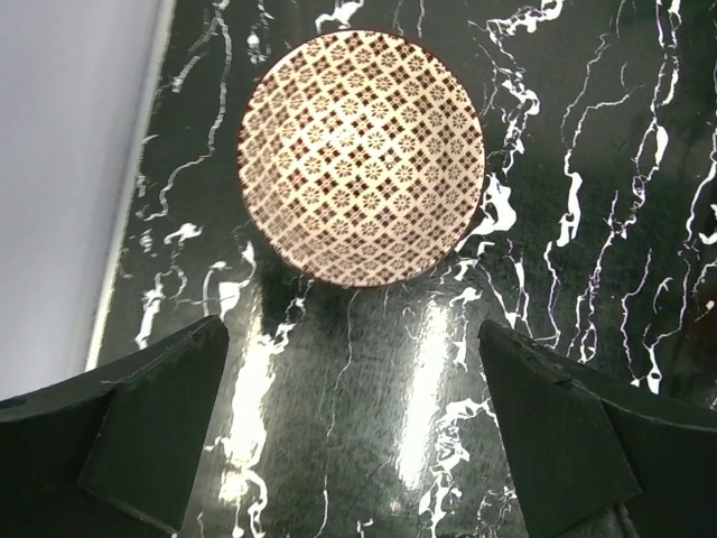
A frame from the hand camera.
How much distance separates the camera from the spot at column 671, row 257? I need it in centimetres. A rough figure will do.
roughly 31 cm
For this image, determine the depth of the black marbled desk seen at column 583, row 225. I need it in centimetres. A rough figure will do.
roughly 30 cm
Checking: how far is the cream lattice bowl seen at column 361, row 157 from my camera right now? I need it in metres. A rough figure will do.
roughly 0.24 m
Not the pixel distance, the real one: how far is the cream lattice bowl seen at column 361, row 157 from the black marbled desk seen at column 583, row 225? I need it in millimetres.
roughly 170 mm
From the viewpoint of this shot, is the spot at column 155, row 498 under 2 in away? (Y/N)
N
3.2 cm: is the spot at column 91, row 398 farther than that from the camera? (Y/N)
Y
